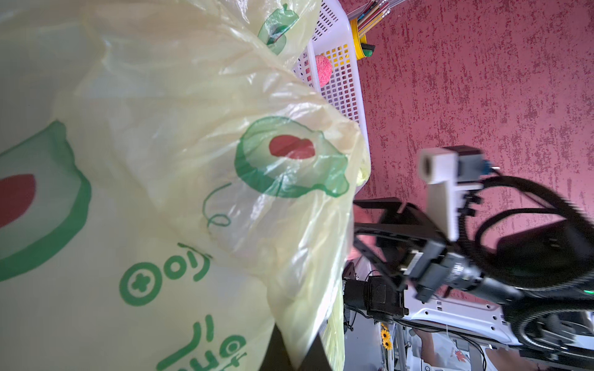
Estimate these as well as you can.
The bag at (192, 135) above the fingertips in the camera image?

Yes.

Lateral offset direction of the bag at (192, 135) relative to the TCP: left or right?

Left, that's it.

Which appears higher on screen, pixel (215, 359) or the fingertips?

In the photo, the fingertips appear higher than pixel (215, 359).

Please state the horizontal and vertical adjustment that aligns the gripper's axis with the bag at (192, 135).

It's 3.4 cm left and 7.0 cm up.

